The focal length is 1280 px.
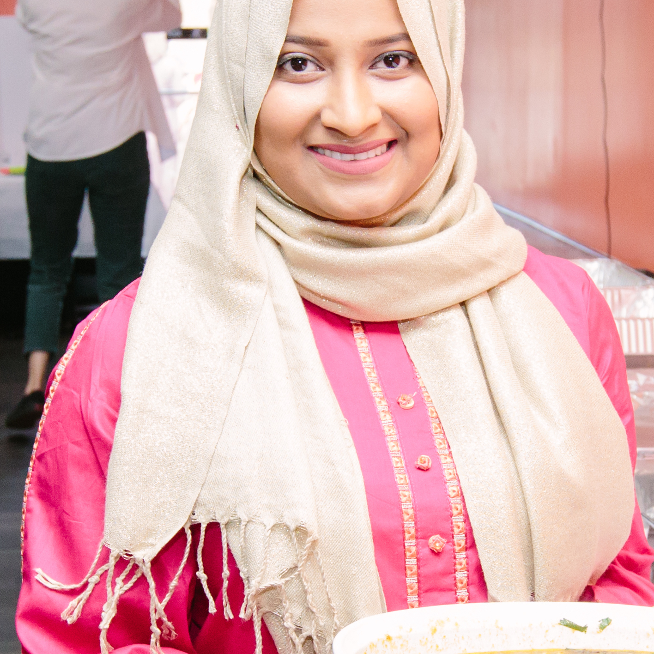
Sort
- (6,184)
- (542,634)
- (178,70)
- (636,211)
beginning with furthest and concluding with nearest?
(178,70)
(6,184)
(636,211)
(542,634)

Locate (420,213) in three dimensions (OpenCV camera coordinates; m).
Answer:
(0.08, -0.09, 1.03)

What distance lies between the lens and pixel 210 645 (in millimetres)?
983

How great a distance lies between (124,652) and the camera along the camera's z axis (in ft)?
3.01

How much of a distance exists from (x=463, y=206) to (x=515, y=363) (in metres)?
0.14

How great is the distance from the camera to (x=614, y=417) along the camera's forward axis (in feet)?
3.38

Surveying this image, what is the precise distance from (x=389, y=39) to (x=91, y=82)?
12.1 ft

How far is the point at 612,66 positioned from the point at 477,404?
2.81 meters

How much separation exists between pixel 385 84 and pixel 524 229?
138 inches

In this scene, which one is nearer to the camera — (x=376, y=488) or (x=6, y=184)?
(x=376, y=488)

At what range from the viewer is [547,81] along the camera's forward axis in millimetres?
4303

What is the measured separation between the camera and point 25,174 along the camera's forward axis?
4.96 metres

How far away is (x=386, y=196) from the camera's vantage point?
0.96 meters

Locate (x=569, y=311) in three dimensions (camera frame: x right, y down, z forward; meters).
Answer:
(0.20, -0.01, 1.08)

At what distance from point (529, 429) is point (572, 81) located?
3.20 metres

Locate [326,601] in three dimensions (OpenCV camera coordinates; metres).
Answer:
(0.00, 0.20, 0.92)

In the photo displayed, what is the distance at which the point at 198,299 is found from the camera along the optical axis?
98cm

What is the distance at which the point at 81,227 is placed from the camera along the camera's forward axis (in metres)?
6.48

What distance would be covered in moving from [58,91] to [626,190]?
2.01 m

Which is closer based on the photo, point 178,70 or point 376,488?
point 376,488

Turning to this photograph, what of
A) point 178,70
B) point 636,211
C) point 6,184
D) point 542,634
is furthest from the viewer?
point 178,70

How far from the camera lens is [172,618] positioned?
95cm

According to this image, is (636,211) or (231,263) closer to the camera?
(231,263)
